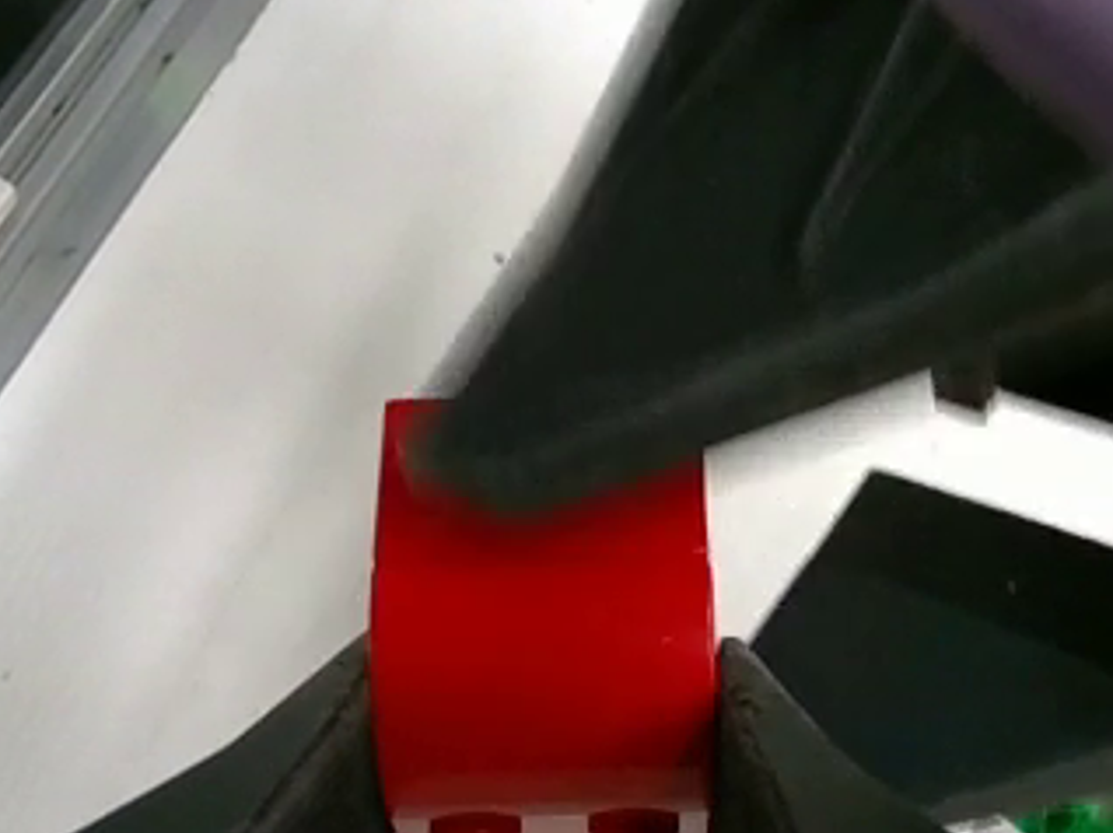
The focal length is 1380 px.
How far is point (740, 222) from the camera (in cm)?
12.1
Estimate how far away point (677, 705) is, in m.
0.126
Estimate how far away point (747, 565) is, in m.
0.477
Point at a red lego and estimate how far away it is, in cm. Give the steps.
Location: (544, 652)
Endpoints: (372, 672), (715, 672)
Size in pixels = 715 - 372 = 343 px
Actual size ≈ 3.1 cm
Distance from the camera = focal length * actual size / size in pixels = 1380 * 3.1 / 343 = 12.5 cm
